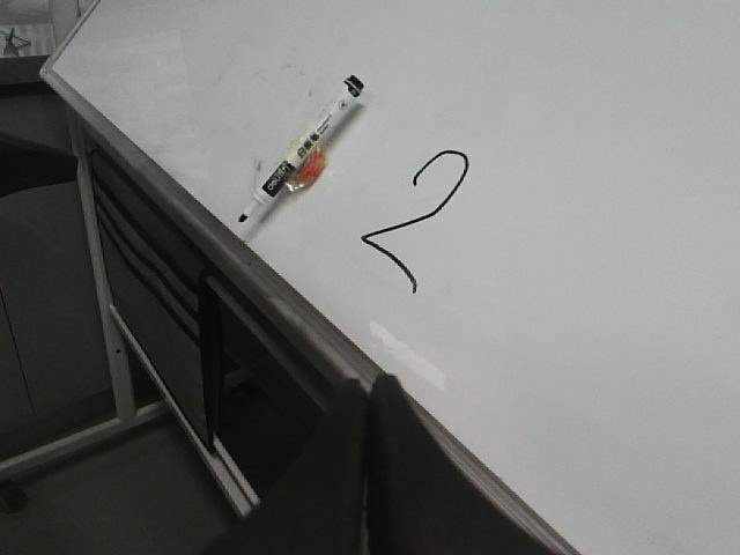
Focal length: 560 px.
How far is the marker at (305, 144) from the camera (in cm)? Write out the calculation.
True span ≈ 13.4 cm
Endpoints: (241, 221), (359, 81)
Span in pixels = √((359 − 241)² + (221 − 81)²) = 183 px
Distance from the camera = focal length × true span ÷ span in pixels = 560 × 13.4 ÷ 183 = 41.0 cm
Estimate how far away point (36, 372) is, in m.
1.150
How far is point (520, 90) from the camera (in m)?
0.357
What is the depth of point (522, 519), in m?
0.260
